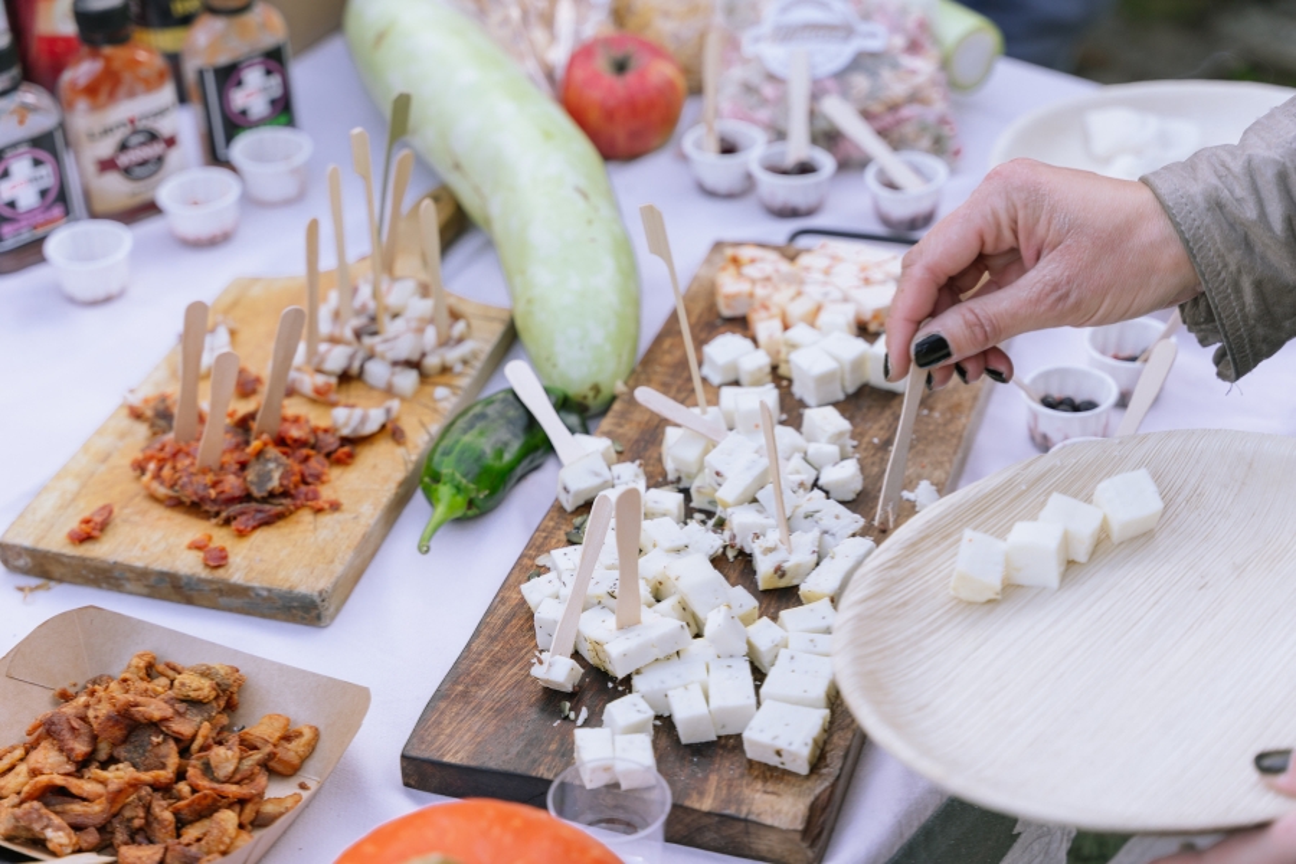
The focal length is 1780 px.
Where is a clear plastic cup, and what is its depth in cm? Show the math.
Location: (91, 258)
Edges: (46, 238), (128, 275)
Size in the image = √((128 − 46)² + (275 − 238)²) = 90 px
Real size ≈ 5.1 cm
Distance from the camera = focal length × real size / size in the image = 1780 × 5.1 / 90 = 100.9 cm
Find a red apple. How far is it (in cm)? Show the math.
Location: (624, 94)
Edges: (586, 42), (661, 144)
Size in the image = √((661 − 586)² + (144 − 42)²) = 127 px
Real size ≈ 8.1 cm
Distance from the camera = focal length × real size / size in the image = 1780 × 8.1 / 127 = 113.5 cm
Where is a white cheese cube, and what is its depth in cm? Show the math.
Location: (786, 736)
Edges: (743, 739), (827, 733)
Size in the image = √((827 − 743)² + (739 − 733)²) = 84 px
Real size ≈ 3.3 cm
Distance from the camera = focal length × real size / size in the image = 1780 × 3.3 / 84 = 69.9 cm
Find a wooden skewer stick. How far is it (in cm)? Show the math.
Location: (666, 255)
Edges: (648, 205), (706, 412)
Size in the image = √((706 − 648)² + (412 − 205)²) = 215 px
Real size ≈ 10.1 cm
Distance from the camera = focal length × real size / size in the image = 1780 × 10.1 / 215 = 83.6 cm
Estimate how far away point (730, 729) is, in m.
0.721
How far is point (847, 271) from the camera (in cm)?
97.8
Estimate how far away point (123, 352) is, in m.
0.981
